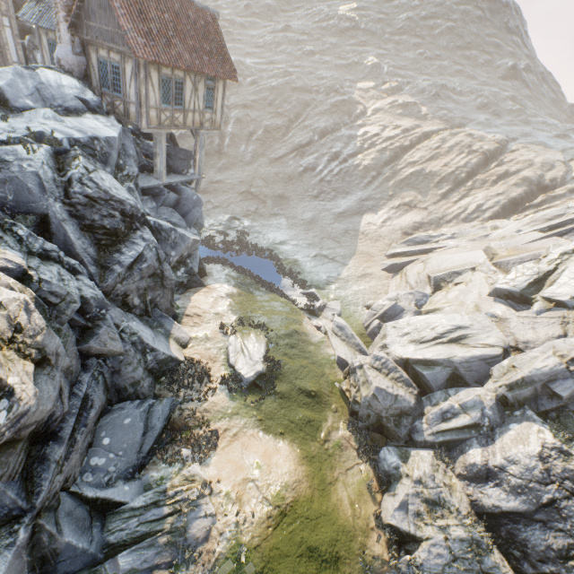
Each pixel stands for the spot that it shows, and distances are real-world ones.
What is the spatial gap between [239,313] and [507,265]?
18.2 meters

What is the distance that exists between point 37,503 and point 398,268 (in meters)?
26.3

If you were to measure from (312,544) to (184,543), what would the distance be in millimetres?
3734

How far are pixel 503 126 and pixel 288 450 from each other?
6346 cm

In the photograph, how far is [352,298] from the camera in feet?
76.8

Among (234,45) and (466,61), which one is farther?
(466,61)

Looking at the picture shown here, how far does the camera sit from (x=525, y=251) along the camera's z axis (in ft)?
66.0

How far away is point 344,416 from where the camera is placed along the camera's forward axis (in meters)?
13.9

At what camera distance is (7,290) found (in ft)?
16.8

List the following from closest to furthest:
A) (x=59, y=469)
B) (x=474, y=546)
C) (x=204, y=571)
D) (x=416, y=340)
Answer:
(x=59, y=469) < (x=204, y=571) < (x=474, y=546) < (x=416, y=340)

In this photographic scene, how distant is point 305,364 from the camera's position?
51.4ft

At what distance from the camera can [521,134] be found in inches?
1836

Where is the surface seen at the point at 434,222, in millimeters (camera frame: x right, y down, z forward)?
(16081, -6989, 31281)

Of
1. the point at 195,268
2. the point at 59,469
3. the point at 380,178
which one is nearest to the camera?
the point at 59,469

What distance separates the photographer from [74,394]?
7473mm

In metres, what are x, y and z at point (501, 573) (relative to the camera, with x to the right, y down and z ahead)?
(6.70, 8.94, 8.95)

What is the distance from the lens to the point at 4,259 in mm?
5871

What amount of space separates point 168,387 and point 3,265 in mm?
7271

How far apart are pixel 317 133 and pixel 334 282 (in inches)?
1115

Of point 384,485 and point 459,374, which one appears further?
point 459,374

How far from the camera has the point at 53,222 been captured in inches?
337

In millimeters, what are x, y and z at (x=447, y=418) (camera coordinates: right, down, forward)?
(6994, 5741, 12539)

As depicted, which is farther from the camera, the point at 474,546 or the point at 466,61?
the point at 466,61
